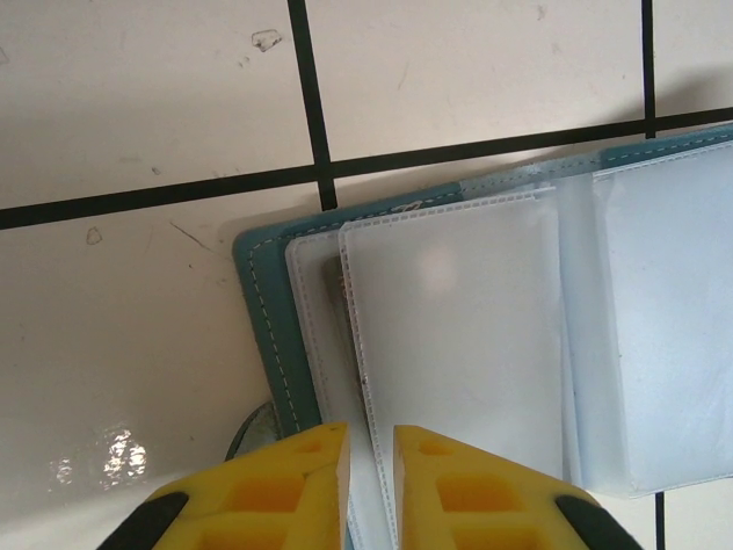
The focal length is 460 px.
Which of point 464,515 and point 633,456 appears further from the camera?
point 633,456

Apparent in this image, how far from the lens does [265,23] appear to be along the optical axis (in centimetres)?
10.1

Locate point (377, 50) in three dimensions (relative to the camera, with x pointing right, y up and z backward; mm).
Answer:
(3, 53, -109)

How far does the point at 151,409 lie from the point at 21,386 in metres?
0.026

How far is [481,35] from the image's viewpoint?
116 millimetres

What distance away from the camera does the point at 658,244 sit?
0.118 m

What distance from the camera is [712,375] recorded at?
12.8 centimetres

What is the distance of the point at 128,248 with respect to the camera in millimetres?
99

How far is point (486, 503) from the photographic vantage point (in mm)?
71

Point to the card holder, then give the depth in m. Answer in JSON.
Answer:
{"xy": [261, 311], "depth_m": 0.108}

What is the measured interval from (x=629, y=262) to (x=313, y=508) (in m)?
0.101

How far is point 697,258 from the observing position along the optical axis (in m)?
0.120

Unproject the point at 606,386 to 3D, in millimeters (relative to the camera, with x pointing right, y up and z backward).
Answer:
(67, -32, -128)

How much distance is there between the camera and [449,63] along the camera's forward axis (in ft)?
0.376

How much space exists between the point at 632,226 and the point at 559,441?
59 millimetres

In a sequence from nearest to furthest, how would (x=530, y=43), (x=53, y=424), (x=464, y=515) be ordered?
(x=464, y=515), (x=53, y=424), (x=530, y=43)

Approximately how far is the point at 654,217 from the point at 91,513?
0.155 meters

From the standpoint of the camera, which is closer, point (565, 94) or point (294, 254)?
point (294, 254)
